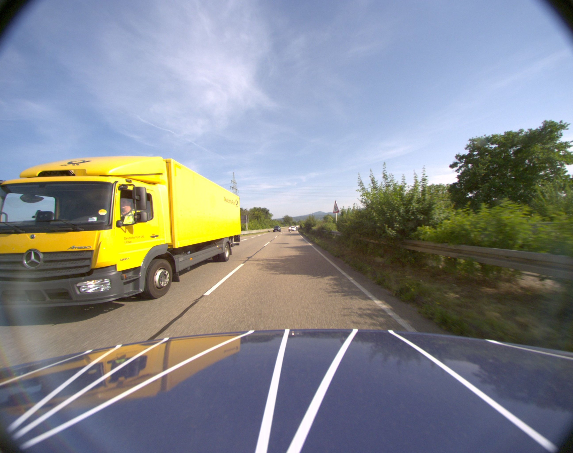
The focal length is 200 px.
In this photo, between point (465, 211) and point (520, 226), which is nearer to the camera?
point (520, 226)

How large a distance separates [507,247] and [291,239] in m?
20.8

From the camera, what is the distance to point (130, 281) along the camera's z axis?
395 centimetres

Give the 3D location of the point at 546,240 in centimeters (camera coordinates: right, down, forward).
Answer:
(398, 17, 310)

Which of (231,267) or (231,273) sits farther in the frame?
(231,267)

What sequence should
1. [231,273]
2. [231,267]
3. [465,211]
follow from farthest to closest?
[231,267] > [231,273] > [465,211]

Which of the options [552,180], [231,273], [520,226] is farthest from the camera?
[552,180]

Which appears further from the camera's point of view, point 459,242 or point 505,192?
point 505,192

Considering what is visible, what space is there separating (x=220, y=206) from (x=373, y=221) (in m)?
6.13

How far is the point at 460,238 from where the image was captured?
3.82 m

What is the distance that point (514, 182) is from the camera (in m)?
25.9

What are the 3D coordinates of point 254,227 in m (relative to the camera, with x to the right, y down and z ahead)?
(-9.51, -0.52, 57.64)

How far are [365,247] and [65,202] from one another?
31.2ft

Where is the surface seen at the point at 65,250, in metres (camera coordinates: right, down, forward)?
(-3.75, 0.36, 3.39)

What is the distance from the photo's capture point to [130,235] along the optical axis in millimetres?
3988

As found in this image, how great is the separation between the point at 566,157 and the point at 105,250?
44242 millimetres

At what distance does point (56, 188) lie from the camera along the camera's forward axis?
4.38 meters

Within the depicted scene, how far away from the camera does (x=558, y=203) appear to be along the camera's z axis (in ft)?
44.4

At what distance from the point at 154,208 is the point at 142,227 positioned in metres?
1.02

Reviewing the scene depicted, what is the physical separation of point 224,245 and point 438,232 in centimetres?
775

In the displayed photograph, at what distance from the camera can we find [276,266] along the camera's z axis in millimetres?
8497

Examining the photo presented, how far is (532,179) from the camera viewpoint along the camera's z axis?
82.1 ft

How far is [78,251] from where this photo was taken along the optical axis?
134 inches
